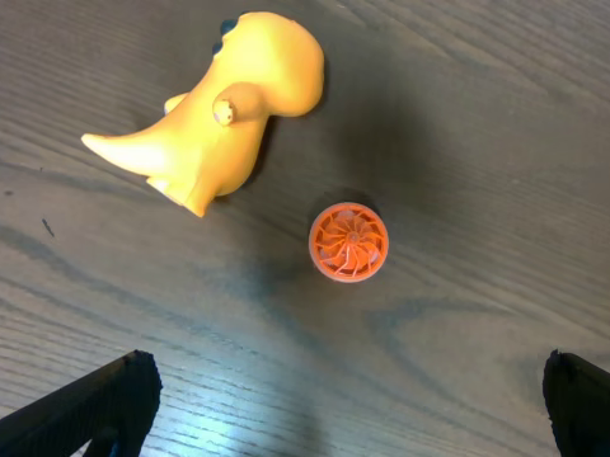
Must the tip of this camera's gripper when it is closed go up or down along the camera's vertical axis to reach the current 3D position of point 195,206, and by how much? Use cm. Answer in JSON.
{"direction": "up", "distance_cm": 4.6}

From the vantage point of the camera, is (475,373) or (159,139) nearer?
(159,139)

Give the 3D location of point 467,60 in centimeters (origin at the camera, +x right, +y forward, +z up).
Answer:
(13.0, 31.8, 13.5)

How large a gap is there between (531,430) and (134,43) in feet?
1.286

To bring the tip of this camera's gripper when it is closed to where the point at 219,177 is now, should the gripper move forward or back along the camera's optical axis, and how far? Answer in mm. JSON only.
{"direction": "forward", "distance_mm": 146}

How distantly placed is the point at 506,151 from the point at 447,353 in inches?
6.32

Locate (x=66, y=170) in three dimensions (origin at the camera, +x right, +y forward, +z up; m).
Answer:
(-0.156, 0.287, 0.038)

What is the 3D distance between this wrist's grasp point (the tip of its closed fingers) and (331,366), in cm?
18.7

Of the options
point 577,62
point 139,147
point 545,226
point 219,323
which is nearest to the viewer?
point 139,147

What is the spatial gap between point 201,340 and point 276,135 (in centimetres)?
14.9

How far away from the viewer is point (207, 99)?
0.780ft

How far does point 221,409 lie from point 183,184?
5.60 inches

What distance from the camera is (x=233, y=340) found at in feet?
0.895

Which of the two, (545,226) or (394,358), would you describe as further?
(545,226)

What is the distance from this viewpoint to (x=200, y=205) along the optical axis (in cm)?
23.9

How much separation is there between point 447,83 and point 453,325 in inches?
7.32

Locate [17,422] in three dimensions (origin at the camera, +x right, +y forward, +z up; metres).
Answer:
(-0.043, 0.066, -0.029)

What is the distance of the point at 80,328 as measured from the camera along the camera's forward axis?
27.0cm

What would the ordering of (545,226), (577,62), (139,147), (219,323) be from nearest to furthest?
(139,147), (219,323), (545,226), (577,62)

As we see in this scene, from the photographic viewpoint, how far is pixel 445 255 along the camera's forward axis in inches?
11.39

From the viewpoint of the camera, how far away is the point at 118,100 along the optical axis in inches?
11.70

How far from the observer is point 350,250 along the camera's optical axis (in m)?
0.257

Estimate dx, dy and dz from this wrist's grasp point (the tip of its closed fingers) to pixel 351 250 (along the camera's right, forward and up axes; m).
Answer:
(0.020, 0.163, 0.020)

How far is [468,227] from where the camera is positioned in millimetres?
294

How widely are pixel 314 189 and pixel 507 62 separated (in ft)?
0.634

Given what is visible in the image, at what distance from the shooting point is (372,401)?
27.0cm

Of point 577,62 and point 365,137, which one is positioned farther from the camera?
point 577,62
